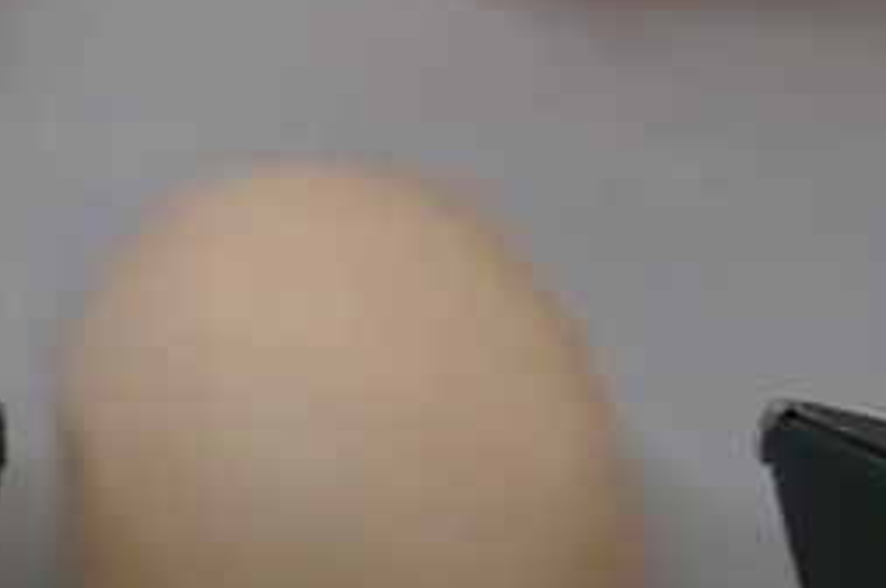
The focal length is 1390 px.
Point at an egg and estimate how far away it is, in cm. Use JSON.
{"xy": [358, 530], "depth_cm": 8.5}
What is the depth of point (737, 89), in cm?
14.9
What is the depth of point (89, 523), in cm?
9.7
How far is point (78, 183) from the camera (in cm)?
12.9
